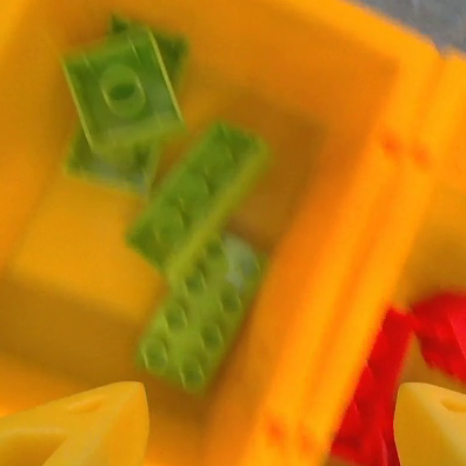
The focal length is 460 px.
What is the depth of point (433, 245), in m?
0.218
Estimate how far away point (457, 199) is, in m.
0.218
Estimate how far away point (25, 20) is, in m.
0.122
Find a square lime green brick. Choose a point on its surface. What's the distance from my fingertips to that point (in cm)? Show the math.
Where the fingertips would meet: pixel (270, 404), depth ≈ 9.4 cm
Square lime green brick: pixel (120, 84), depth ≈ 15.3 cm
Forward = object depth - fingertip depth = 15.3 - 9.4 = 5.9 cm
Right of the fingertips ≈ -4.9 cm
Down from the fingertips ≈ -8.4 cm
Straight-line distance = sqrt(forward^2 + right^2 + down^2) = sqrt(5.9^2 + (-4.9)^2 + (-8.4)^2) = 11.4 cm
